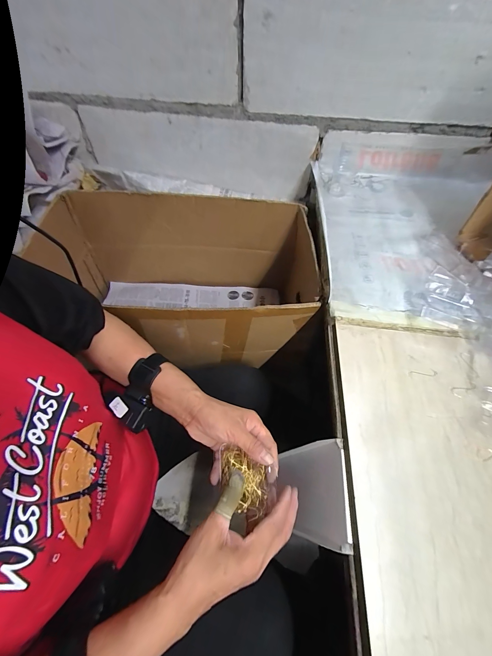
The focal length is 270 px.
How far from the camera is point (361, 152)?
68.6cm

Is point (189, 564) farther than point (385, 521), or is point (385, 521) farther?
point (385, 521)

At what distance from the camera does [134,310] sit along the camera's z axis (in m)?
0.48

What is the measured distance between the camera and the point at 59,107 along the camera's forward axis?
0.69 m

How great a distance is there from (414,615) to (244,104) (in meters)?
0.90

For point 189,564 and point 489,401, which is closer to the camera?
point 189,564

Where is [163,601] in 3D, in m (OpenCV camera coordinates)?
(-0.076, 0.253, 0.254)

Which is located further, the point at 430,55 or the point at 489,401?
the point at 430,55

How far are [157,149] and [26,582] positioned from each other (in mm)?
850

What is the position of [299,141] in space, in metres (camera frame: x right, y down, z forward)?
(0.134, -0.467, 0.688)

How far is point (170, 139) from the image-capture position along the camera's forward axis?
711 mm

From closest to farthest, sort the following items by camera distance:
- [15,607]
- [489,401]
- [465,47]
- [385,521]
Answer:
[15,607] < [385,521] < [489,401] < [465,47]

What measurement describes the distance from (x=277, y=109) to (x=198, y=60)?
195 mm

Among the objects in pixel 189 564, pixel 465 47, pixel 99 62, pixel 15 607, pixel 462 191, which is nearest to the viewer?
pixel 15 607

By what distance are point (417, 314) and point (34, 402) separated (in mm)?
545

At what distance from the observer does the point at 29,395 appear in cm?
23.7

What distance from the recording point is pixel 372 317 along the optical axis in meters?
0.47

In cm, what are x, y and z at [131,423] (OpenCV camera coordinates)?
(-14.5, 12.1, 34.7)

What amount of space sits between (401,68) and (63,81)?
2.480ft

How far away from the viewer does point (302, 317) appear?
0.53 meters

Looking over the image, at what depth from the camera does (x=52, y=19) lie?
56.4 centimetres

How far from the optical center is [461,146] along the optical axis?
66.4 cm

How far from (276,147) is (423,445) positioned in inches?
28.63
